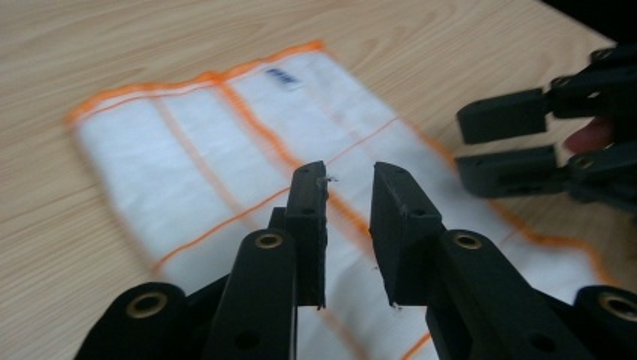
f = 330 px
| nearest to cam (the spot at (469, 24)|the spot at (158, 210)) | the spot at (158, 210) |
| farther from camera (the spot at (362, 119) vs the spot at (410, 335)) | the spot at (362, 119) |
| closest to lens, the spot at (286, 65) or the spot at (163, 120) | the spot at (163, 120) |
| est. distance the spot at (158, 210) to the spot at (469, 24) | 12.1 in |
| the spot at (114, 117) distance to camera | 7.4 in |
